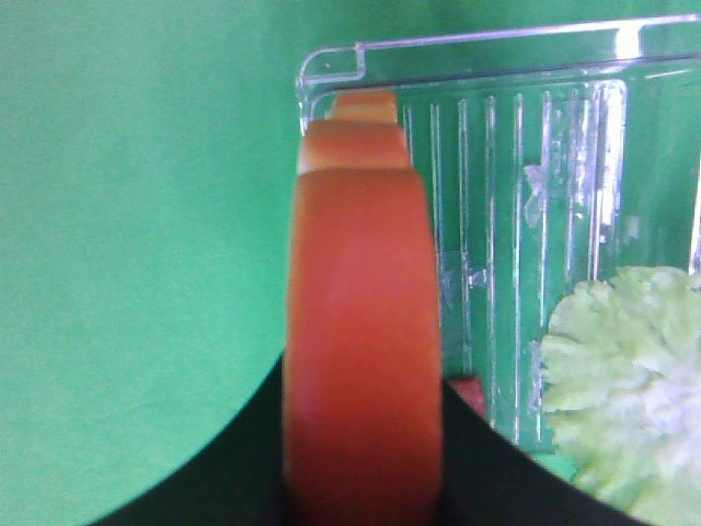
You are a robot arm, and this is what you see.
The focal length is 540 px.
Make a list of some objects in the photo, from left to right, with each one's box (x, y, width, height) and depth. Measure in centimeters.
1. clear plastic container: [298, 14, 403, 440]; 22.4 cm
2. pale green lettuce: [540, 267, 161, 259]; 21.6 cm

